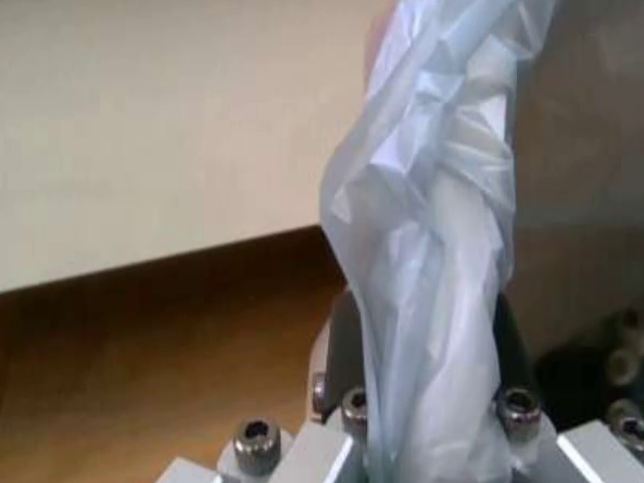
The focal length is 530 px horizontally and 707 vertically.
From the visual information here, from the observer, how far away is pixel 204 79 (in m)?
0.274

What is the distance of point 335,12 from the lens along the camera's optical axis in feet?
0.889

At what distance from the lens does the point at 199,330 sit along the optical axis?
0.586m

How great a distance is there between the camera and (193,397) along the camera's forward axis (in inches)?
20.94

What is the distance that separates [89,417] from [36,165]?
0.986ft

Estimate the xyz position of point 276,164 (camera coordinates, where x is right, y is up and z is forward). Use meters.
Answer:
(-0.025, 0.033, 0.308)

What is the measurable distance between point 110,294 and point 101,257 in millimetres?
333

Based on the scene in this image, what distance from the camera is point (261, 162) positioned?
30.6 cm

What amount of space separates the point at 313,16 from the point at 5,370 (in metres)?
0.462

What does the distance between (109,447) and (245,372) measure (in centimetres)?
13.5

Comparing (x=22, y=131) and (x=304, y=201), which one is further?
(x=304, y=201)

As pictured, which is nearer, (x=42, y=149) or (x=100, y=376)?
(x=42, y=149)

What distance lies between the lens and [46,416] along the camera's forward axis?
1.719 feet

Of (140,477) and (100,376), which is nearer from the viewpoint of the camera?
(140,477)

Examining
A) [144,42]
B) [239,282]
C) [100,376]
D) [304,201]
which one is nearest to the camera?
[144,42]

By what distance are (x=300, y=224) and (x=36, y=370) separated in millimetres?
371

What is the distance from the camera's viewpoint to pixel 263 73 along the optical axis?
0.915 ft

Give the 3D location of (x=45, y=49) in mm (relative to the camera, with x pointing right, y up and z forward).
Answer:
(-124, 65, 251)

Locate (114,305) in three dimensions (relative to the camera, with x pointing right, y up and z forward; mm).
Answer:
(-230, -54, 610)

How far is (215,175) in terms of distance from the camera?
0.995 ft

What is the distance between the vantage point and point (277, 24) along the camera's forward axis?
268 mm

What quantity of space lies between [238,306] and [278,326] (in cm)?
5.3

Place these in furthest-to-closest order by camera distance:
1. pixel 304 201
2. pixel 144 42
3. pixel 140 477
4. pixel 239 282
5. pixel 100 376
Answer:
pixel 239 282 → pixel 100 376 → pixel 140 477 → pixel 304 201 → pixel 144 42
